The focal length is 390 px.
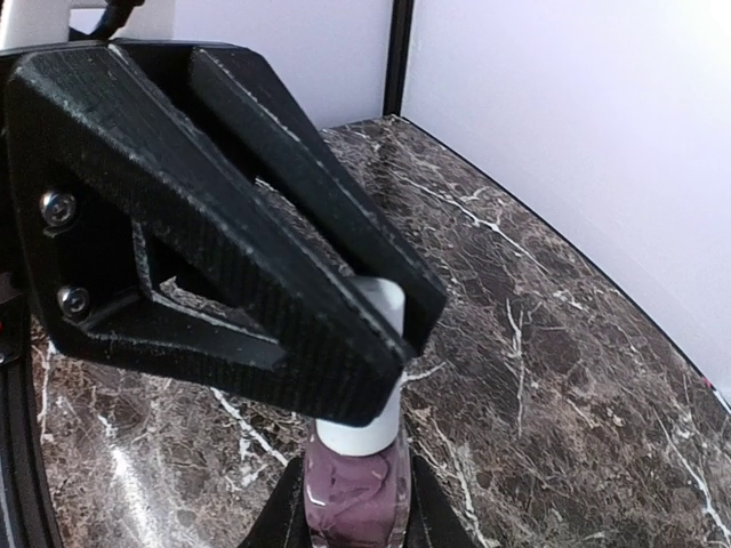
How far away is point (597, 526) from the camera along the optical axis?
262 millimetres

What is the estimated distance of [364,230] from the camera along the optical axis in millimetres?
67

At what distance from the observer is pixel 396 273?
0.068 meters

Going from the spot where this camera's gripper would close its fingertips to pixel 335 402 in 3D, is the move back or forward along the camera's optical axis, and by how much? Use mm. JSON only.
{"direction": "back", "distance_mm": 34}

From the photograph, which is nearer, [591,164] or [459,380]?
[459,380]

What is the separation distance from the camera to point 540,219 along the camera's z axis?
1.824 ft

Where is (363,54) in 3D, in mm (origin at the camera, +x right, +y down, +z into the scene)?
(19, -435, 690)

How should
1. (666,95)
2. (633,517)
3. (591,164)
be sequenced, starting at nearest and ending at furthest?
(633,517) → (666,95) → (591,164)

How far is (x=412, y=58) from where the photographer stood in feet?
2.282

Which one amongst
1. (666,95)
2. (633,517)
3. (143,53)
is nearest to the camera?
(143,53)

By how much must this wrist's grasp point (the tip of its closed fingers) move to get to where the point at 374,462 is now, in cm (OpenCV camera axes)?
(0.3, -1.5, -2.3)

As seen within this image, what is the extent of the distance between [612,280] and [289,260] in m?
0.595

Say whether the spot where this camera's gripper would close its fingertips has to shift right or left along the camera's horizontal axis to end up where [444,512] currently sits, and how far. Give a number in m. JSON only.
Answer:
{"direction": "right", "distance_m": 0.017}

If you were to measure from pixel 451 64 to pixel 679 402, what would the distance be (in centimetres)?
63.8

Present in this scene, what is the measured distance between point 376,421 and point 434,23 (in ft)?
2.441

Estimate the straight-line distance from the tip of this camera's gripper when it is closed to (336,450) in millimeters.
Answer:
29

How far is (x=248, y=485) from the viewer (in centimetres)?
28.8

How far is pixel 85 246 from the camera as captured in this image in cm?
6.3

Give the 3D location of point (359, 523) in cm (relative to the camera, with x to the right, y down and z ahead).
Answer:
(0.1, 4.7, 6.4)

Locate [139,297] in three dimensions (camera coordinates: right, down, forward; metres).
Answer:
(-0.046, 0.005, 0.076)

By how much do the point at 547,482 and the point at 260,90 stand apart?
37.6 centimetres

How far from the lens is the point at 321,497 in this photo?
0.220ft

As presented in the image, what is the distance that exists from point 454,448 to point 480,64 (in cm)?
57.7

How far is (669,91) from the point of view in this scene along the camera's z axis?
33.0 cm

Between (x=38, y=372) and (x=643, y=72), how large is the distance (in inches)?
31.46

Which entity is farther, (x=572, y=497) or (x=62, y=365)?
(x=62, y=365)
